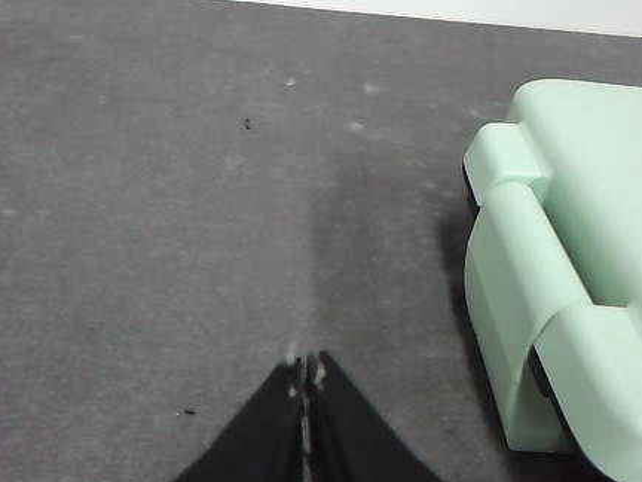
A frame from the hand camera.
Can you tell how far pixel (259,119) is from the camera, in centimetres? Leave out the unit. 46.1
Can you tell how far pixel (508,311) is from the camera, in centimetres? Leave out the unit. 24.4
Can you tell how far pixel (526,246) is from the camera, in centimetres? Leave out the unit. 24.4
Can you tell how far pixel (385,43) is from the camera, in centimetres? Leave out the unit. 61.1
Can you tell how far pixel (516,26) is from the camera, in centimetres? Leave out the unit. 69.4
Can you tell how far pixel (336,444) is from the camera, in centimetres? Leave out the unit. 8.9
